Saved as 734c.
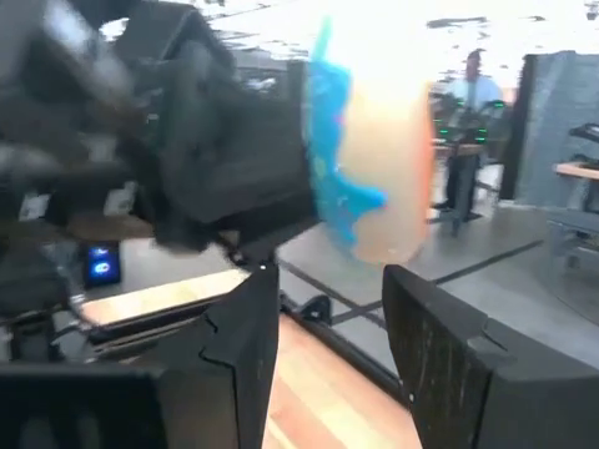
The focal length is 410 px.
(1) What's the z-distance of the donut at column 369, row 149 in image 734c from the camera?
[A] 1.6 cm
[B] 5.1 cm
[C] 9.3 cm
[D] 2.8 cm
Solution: C
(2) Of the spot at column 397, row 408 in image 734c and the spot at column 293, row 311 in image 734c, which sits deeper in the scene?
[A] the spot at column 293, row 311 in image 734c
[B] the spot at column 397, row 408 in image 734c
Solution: A
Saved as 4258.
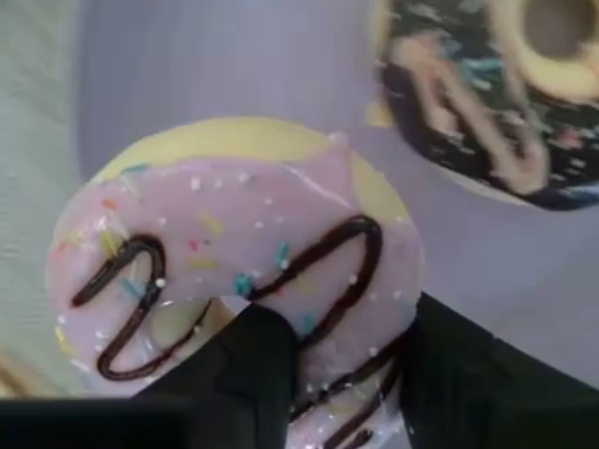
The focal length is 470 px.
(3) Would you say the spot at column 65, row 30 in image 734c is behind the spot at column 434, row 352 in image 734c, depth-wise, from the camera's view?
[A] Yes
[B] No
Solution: A
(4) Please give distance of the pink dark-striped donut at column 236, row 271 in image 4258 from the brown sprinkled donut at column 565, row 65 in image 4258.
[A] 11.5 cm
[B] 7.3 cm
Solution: B
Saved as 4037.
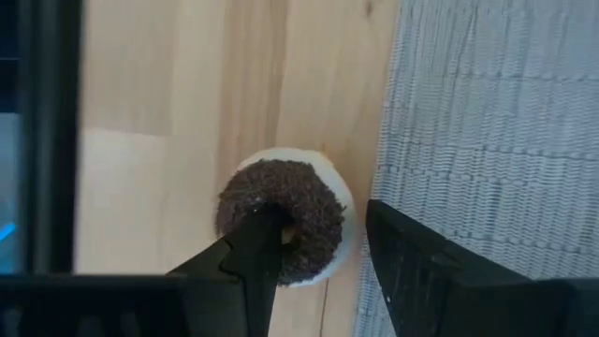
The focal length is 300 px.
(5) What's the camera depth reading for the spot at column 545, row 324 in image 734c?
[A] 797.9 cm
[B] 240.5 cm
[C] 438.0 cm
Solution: B
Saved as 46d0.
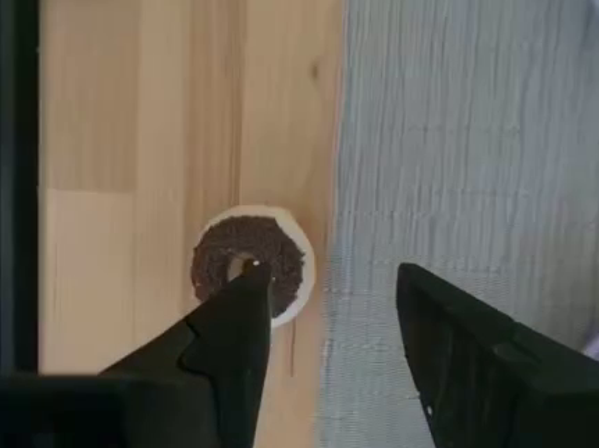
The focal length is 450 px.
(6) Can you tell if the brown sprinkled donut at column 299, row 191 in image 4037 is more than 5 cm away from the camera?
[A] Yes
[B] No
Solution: A
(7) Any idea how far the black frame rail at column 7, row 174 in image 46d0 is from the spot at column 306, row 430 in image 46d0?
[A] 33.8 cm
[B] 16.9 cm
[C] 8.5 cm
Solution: B
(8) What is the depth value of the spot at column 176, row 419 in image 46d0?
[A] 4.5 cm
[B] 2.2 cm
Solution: A
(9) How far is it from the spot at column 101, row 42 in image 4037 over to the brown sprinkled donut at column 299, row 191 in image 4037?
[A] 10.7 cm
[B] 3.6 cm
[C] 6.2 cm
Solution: A
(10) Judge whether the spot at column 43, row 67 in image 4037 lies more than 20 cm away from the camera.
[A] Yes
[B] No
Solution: B
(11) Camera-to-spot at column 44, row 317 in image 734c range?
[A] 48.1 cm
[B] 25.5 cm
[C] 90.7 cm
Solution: A
